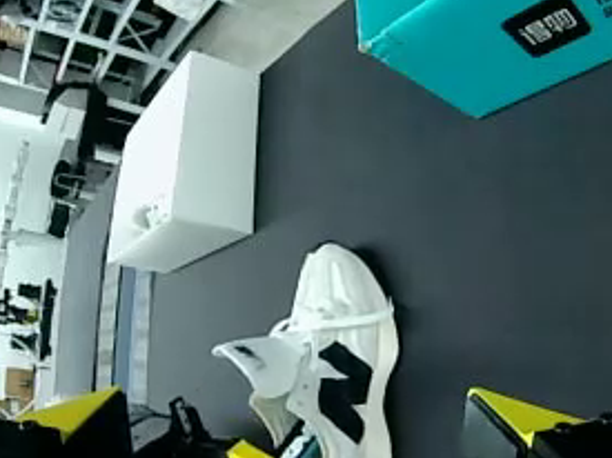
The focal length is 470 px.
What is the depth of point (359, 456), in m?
0.41
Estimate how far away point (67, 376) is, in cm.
198.8
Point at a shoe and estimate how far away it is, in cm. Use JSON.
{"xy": [321, 367], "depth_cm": 42.8}
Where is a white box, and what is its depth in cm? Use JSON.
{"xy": [188, 156], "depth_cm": 68.5}
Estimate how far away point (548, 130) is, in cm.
35.7
